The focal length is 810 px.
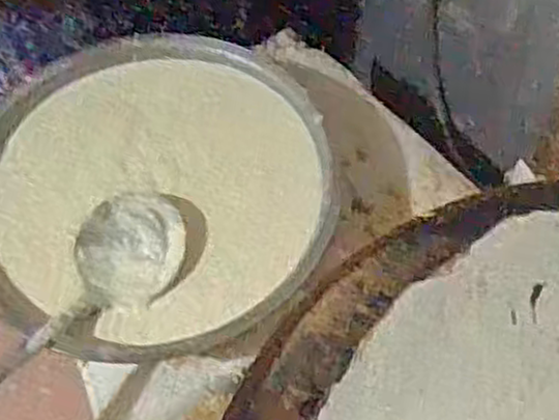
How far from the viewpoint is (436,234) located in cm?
54.4

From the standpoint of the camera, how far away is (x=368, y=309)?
0.52 m

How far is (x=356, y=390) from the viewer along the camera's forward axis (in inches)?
19.18

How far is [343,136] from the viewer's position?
89.3cm

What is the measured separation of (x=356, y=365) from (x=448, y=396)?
5.8cm

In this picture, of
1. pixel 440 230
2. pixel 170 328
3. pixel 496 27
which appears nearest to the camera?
pixel 440 230

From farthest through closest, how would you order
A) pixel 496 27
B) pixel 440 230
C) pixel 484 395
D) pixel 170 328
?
pixel 496 27 > pixel 170 328 > pixel 440 230 > pixel 484 395

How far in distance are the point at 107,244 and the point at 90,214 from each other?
0.106 feet

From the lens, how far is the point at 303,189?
2.672 ft

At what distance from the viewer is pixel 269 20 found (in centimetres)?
103.1

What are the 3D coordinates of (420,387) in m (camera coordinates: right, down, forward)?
(0.085, 0.106, 0.486)

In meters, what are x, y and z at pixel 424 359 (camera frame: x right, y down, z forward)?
(0.089, 0.091, 0.495)

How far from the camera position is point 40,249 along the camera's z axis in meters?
0.77

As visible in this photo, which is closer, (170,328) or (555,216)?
(555,216)

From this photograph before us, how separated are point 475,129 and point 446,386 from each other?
1.961ft

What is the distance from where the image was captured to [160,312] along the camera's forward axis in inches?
29.39

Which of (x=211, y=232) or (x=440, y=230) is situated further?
(x=211, y=232)

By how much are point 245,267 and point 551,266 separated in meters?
0.33

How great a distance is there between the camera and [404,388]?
0.49 metres

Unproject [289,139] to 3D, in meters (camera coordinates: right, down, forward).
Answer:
(0.010, -0.072, 0.824)

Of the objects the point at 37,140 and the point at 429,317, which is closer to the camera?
the point at 429,317

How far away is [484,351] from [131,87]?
494 millimetres

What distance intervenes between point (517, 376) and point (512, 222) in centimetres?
11.4
